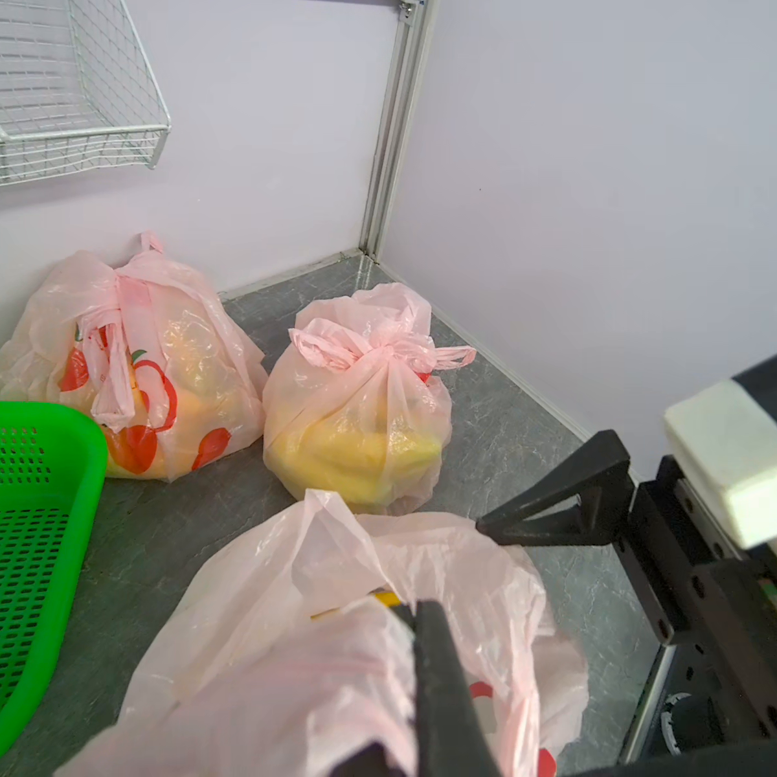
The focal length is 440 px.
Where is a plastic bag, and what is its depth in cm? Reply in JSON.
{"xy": [126, 346], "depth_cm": 41.5}
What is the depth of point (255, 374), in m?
0.504
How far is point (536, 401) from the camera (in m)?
0.703
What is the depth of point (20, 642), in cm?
35.3
